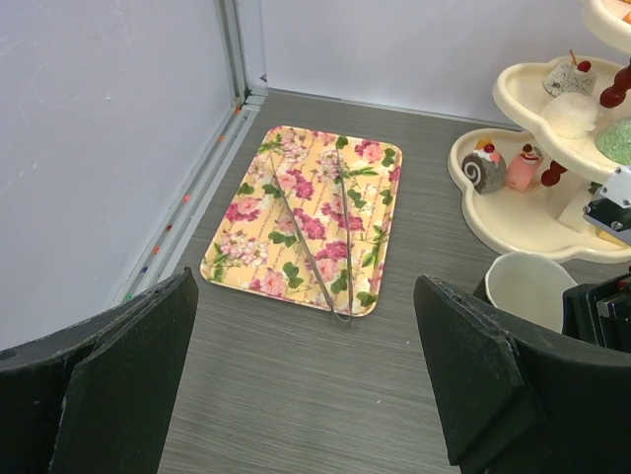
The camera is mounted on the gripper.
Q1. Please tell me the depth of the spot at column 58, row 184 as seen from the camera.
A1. ~15.0 in.

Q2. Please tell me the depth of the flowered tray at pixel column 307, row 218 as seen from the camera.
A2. ~20.4 in.

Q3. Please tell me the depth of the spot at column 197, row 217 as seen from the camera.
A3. ~21.0 in.

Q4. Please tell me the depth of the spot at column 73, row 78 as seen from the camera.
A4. ~14.7 in.

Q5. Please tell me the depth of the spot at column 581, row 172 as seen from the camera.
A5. ~15.3 in.

